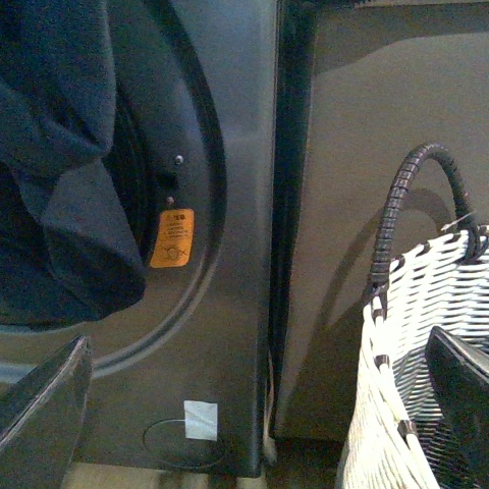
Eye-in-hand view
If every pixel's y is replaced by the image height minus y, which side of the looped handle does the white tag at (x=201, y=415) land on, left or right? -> left
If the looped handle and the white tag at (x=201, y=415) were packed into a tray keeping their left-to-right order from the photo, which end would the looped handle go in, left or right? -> right
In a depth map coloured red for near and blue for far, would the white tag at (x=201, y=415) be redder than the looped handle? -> no
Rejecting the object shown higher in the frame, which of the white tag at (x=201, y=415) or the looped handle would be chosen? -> the white tag
